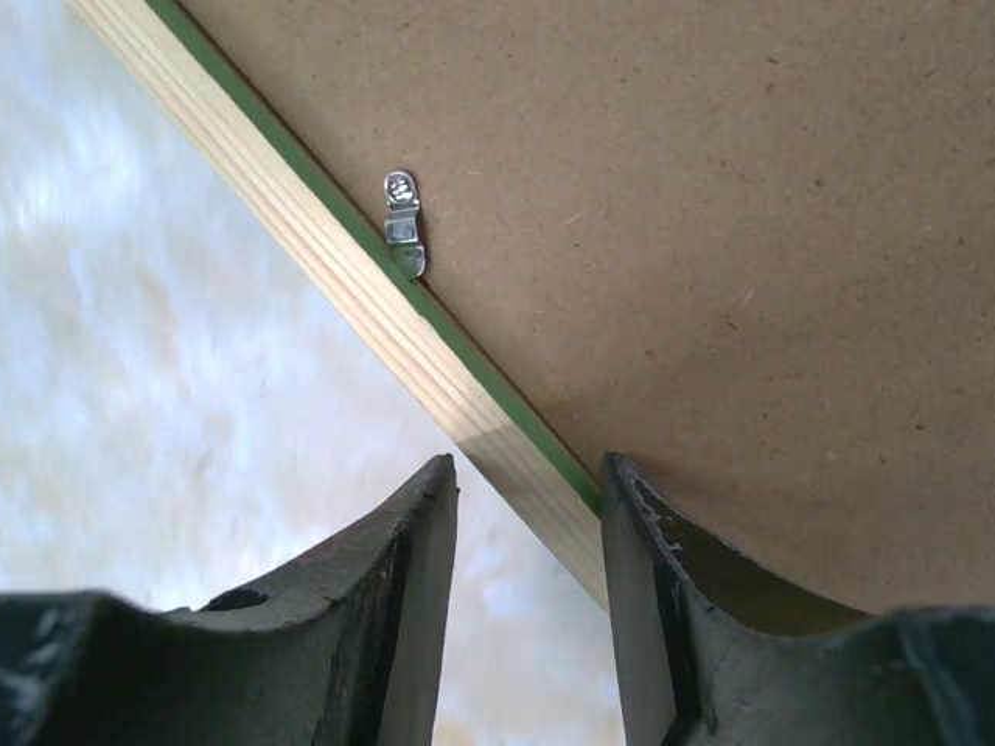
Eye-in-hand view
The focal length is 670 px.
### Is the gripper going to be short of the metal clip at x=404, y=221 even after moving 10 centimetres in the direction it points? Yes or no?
No

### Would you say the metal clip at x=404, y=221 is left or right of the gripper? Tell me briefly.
Left for the metal clip at x=404, y=221.

